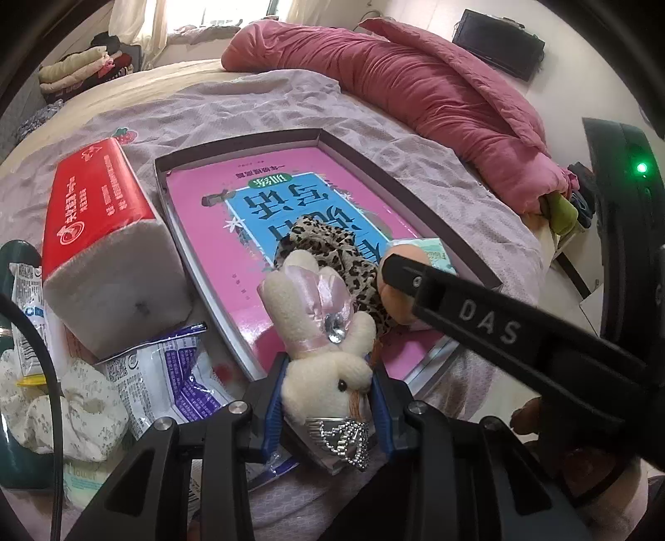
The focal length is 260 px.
Q: Estimate the distance from the camera to the point at (203, 221). In m, please. Just the number.
A: 0.199
Q: Estimate how far from the lens the point at (419, 243) is. In m, please. Just the number.
A: 0.207
Q: Please report the distance between the lens and the point at (475, 274). In m, please. Just the number.
A: 0.230
Q: I want to know how far the point at (409, 228) is from the camera. In m, please. Just the number.
A: 0.265
Q: Is the point at (172, 292) or is the point at (518, 207) the farther one from the camera?
A: point at (518, 207)
Q: How far back from the lens is the point at (189, 233)? In m, please. Just the number.
A: 0.188
